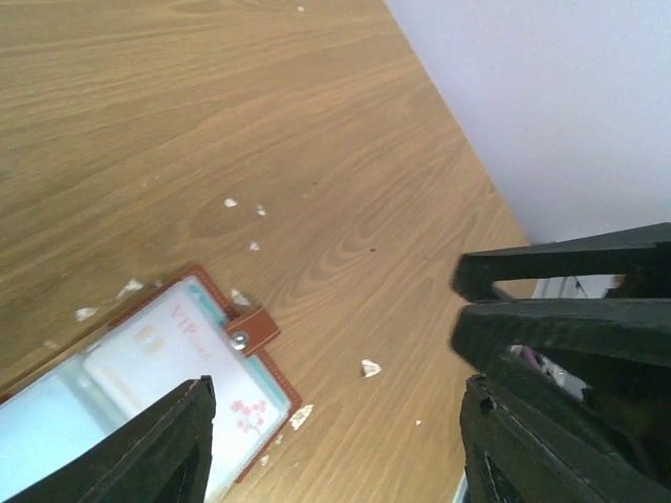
Q: Tell me the sideways distance I'd have to cover to line up with the card holder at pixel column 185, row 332. [inches]
A: 2.9 left
Q: Along the gripper's pointing direction, would the card holder lie beyond a 1.5 inches advance? (Y/N)
A: Y
